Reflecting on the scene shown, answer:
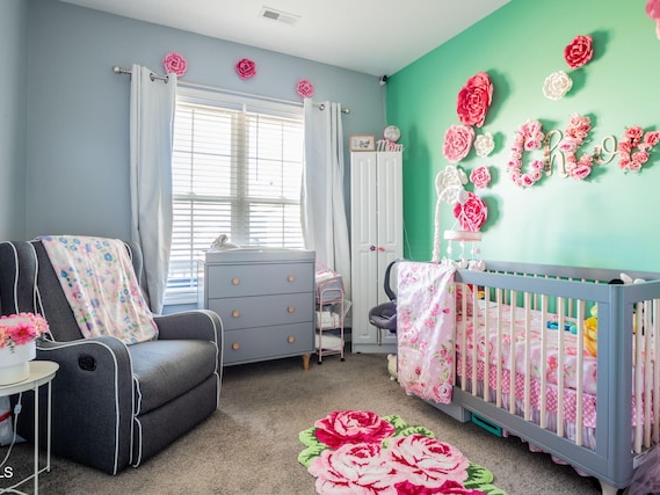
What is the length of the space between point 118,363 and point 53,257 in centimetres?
81

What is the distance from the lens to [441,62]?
3012 millimetres

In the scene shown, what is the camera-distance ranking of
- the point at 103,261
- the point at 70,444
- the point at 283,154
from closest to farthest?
the point at 70,444
the point at 103,261
the point at 283,154

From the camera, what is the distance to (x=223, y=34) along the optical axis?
2926mm

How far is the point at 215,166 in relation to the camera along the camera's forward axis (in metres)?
3.03

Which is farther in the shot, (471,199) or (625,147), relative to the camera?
(471,199)

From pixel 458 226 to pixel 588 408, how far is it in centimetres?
168

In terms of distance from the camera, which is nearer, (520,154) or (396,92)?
(520,154)

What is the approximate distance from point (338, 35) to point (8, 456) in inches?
126

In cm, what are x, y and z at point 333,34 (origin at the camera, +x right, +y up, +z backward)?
(3, 165, -288)

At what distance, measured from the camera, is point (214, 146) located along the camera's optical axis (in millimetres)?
3028

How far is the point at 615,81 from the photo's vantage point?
185 cm

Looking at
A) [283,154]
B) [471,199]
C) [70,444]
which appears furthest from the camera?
[283,154]

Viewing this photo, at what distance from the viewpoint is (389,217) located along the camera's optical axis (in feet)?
10.6

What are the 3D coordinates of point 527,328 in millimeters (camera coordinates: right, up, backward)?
(841, -346, -1545)

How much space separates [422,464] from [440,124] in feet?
8.15

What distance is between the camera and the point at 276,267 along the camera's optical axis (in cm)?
273

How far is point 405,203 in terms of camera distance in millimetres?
3464

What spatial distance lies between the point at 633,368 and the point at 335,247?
2.34 meters

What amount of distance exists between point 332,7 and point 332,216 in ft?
5.15

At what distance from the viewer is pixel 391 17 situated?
2653mm

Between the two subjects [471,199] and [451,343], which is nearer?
[451,343]

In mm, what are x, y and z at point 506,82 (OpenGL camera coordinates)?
(1196, 1115, -2464)
